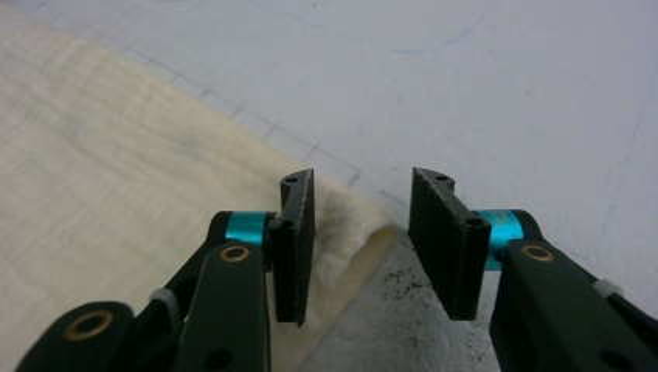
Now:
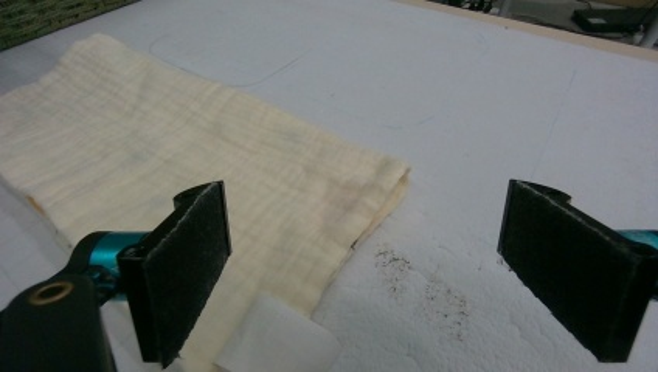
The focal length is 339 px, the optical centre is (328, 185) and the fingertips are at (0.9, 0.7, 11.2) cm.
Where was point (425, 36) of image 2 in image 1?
out of view
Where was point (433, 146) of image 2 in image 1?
[470, 80]
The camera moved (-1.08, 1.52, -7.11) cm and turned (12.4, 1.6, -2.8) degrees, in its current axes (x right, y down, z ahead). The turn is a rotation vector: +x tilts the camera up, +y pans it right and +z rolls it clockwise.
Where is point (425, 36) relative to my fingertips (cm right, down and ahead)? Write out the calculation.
Match in image 1: out of view, so can't triangulate
Depth by eye ≈ 31.9 cm
Right of the camera ≈ 9.2 cm
Down from the camera ≈ -14.2 cm
Offset = (right, down, depth) − fingertips = (9.2, -14.2, 31.9) − (0.9, 0.7, 11.2) = (8.3, -14.9, 20.7) cm
Between the fingers? no
